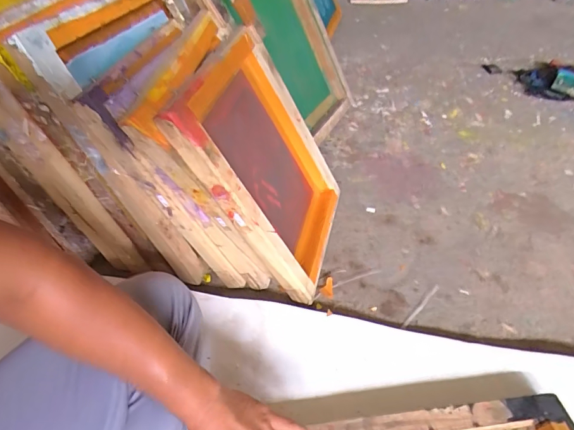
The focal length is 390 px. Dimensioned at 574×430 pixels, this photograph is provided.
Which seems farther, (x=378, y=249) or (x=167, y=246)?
(x=378, y=249)

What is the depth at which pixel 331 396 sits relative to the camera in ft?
1.956

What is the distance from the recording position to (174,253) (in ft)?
2.250

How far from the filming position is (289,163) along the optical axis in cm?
70.6

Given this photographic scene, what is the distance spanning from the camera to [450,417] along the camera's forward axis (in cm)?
54.7

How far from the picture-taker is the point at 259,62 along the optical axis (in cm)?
73.7

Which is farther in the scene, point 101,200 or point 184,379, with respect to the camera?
point 101,200

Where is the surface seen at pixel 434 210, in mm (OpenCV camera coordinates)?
(327, -11, 889)

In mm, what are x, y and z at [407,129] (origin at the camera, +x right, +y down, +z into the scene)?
(351, -252, 1166)

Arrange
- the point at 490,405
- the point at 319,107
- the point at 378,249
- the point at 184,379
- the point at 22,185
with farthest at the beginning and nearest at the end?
the point at 319,107 > the point at 378,249 > the point at 22,185 > the point at 490,405 > the point at 184,379

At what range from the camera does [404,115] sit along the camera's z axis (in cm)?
116.9

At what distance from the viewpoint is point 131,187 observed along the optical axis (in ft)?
1.978

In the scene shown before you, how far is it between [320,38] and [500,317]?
0.770m

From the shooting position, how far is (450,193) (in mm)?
926

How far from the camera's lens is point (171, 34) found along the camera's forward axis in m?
0.667

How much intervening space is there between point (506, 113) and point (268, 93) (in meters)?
0.782

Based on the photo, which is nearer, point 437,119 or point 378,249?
point 378,249

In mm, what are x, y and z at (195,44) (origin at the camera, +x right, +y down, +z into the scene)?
(-145, -268, 607)

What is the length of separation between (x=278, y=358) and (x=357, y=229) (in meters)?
0.336

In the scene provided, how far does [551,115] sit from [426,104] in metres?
0.326

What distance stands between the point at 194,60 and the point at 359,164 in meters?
0.537

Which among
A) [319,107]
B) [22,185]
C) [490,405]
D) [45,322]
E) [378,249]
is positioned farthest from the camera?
[319,107]

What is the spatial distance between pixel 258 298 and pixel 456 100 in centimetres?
88.2
